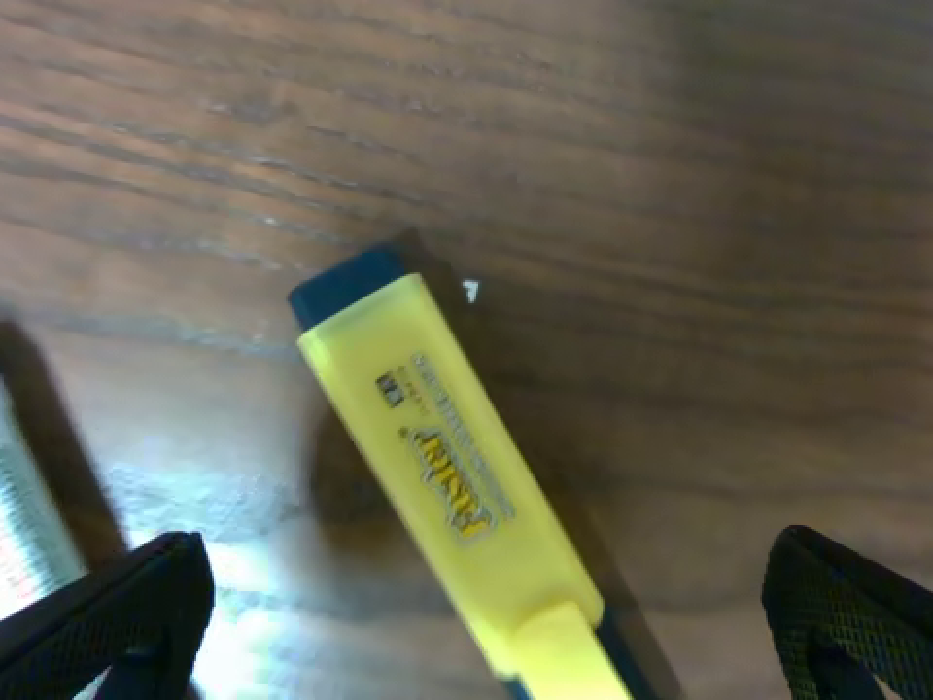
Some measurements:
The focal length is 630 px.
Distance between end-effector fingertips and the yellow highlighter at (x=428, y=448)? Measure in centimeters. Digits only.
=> 2.8
